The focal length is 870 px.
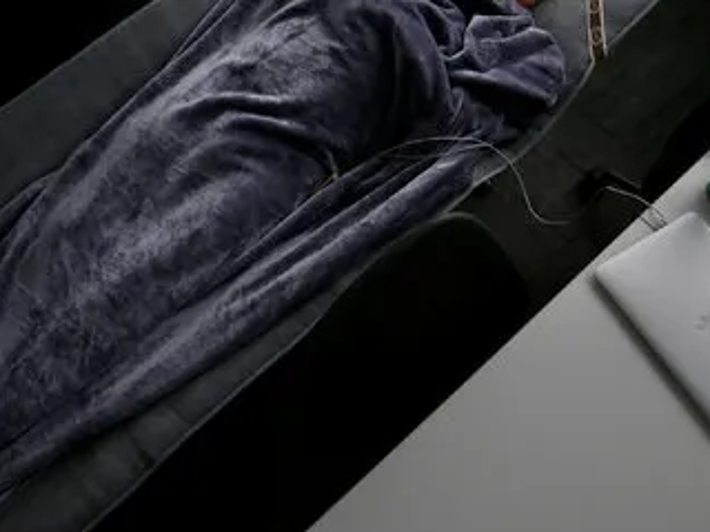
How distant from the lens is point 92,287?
56.0 inches

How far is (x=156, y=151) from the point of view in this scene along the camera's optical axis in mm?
1545

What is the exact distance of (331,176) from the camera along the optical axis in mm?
1664

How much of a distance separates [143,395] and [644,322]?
0.79m

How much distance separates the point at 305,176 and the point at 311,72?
0.20 m

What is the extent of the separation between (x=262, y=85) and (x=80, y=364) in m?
0.61

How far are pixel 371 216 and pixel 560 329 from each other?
44 cm

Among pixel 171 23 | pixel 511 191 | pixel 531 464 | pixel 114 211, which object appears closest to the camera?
pixel 531 464

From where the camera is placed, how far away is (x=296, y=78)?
63.3 inches

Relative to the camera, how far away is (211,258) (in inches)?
60.2

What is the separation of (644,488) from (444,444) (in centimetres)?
26

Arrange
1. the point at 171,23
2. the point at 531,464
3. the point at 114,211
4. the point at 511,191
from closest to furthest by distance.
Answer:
the point at 531,464
the point at 114,211
the point at 171,23
the point at 511,191

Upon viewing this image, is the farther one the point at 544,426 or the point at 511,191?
the point at 511,191

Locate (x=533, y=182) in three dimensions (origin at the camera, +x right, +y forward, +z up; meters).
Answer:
(0.43, 2.16, 0.21)

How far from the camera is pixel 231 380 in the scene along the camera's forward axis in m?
1.50

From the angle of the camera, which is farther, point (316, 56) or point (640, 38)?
point (640, 38)

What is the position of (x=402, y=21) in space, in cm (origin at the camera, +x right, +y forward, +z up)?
(9, 162, 46)

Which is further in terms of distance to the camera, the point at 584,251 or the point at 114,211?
the point at 584,251

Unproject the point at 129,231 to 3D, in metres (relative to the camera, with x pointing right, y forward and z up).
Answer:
(-0.39, 1.48, 0.06)

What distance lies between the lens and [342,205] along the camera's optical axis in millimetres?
1664

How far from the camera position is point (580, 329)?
1308 millimetres

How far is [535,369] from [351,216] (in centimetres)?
49

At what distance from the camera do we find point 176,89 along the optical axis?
1.65 meters
